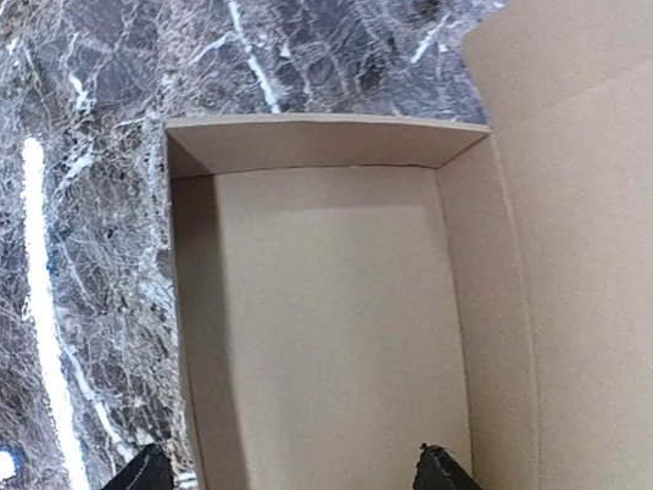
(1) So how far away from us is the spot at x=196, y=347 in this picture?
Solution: The spot at x=196, y=347 sits about 0.209 meters away.
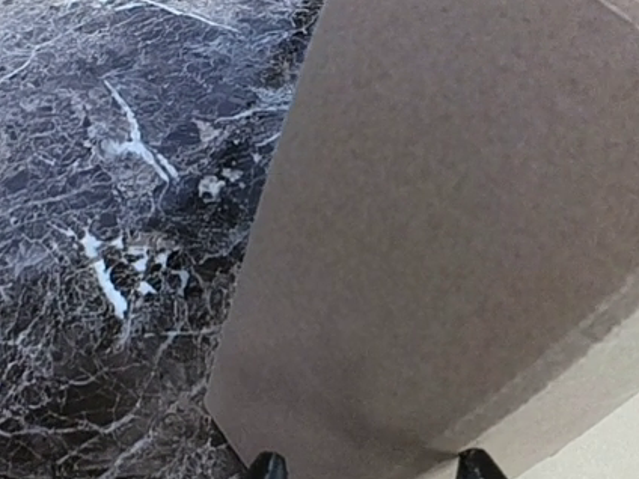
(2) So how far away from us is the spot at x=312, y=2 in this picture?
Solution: The spot at x=312, y=2 sits about 0.381 meters away.
